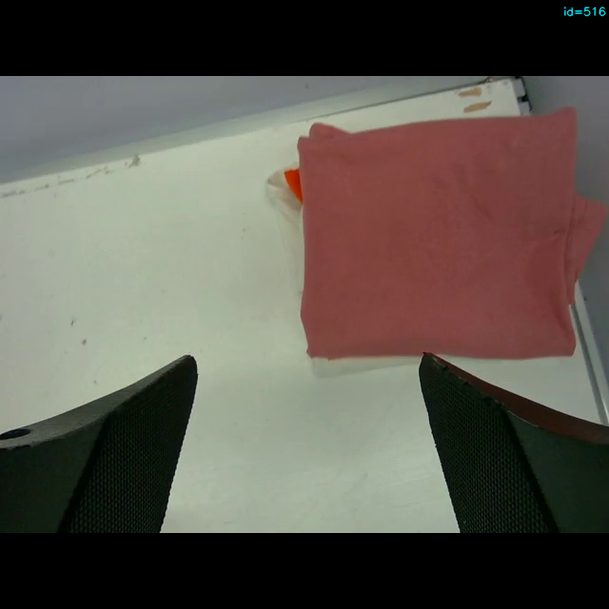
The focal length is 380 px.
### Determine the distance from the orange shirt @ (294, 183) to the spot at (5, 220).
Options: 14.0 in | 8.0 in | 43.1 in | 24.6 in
14.0 in

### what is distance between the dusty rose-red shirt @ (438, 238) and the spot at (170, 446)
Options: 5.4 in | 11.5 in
11.5 in

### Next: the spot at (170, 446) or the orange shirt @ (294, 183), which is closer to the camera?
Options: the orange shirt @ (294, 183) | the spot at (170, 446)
the spot at (170, 446)

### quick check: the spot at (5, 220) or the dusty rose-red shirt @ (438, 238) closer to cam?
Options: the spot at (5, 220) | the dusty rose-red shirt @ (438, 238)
the dusty rose-red shirt @ (438, 238)

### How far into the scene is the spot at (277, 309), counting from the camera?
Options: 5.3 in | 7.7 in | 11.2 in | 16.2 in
16.2 in

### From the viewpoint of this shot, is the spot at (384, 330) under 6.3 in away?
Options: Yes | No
No

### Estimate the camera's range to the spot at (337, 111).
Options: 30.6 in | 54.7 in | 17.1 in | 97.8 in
17.1 in

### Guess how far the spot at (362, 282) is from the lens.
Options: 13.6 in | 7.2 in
13.6 in

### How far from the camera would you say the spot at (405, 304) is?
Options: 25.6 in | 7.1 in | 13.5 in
13.5 in

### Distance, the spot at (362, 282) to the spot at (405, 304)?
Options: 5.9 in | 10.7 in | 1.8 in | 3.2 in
1.8 in

